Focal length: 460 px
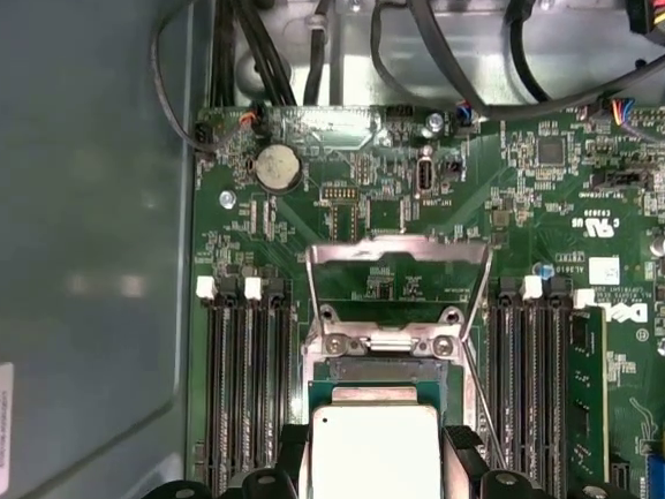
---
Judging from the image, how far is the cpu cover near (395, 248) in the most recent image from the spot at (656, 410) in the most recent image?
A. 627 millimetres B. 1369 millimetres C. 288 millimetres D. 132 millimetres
D

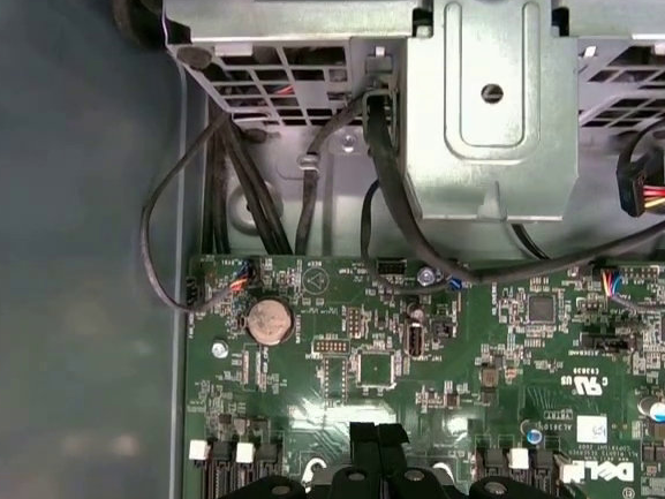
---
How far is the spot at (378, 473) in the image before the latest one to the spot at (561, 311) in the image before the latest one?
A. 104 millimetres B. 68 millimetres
A

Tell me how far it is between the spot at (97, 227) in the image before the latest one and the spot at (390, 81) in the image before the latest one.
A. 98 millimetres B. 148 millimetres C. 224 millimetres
B

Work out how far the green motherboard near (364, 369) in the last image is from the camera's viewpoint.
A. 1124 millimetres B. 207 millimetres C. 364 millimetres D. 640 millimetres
B

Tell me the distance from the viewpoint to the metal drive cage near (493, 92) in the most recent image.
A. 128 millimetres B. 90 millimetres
A

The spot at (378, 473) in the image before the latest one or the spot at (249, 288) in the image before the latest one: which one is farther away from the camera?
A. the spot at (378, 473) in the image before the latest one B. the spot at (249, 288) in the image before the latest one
B

